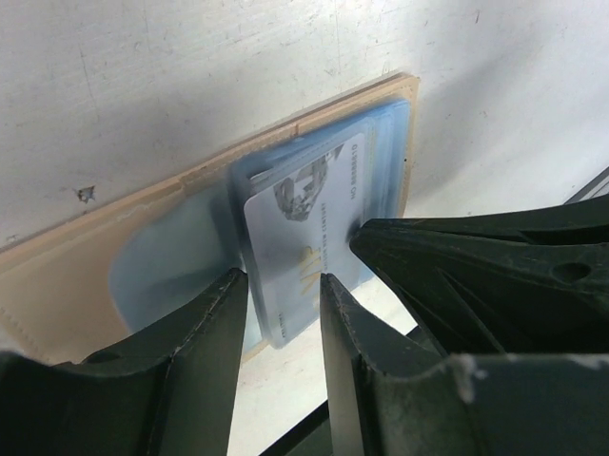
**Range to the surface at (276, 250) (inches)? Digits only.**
6.0

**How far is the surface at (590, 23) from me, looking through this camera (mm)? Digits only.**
241

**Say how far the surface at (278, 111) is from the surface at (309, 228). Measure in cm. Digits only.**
4.7

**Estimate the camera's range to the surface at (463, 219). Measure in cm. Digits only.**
15.8

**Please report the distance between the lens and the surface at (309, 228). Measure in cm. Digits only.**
16.0

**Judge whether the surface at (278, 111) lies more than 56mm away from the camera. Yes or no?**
yes

